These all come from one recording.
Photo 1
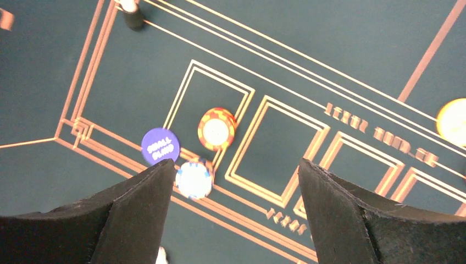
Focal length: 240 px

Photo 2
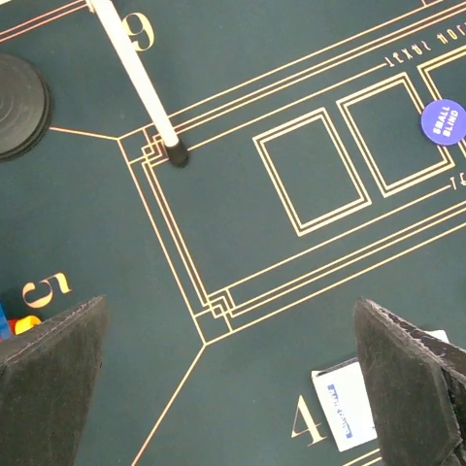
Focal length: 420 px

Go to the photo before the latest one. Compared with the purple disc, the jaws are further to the right in the image.
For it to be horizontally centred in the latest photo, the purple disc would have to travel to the left.
